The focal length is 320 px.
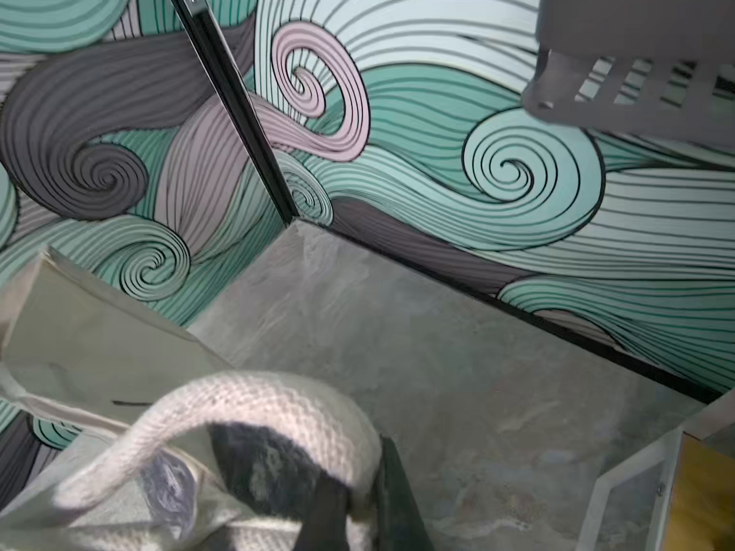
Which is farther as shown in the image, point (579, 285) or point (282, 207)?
point (282, 207)

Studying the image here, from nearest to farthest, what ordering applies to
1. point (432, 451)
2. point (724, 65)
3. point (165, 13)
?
point (724, 65) < point (432, 451) < point (165, 13)

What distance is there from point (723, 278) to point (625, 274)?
7.0 cm

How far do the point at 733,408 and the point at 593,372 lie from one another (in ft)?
0.758

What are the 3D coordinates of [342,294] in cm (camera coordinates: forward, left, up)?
(52.8, 4.0, -2.9)

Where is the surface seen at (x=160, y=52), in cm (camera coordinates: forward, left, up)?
(43.4, 28.5, 28.9)

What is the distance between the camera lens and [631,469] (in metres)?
0.283

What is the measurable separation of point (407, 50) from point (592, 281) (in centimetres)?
31.5

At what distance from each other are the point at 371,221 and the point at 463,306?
205 mm

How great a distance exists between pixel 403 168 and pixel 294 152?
0.728ft

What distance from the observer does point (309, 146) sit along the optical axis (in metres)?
0.527

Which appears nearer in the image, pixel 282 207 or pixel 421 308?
pixel 421 308

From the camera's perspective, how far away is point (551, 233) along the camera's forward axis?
37.3 centimetres

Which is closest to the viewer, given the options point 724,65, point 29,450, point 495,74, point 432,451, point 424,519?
point 724,65

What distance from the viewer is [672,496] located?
0.617 ft

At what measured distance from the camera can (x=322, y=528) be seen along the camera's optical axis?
0.205 ft

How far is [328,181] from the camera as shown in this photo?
559 millimetres

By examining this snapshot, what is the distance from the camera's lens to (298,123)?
50.3 centimetres

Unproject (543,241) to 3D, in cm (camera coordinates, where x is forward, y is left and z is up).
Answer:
(38.6, -20.7, 3.8)

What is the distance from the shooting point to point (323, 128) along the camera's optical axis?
0.480 meters

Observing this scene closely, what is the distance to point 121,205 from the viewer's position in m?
0.460

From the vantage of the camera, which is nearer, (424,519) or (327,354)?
(424,519)

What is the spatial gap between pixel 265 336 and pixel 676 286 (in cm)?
50.3
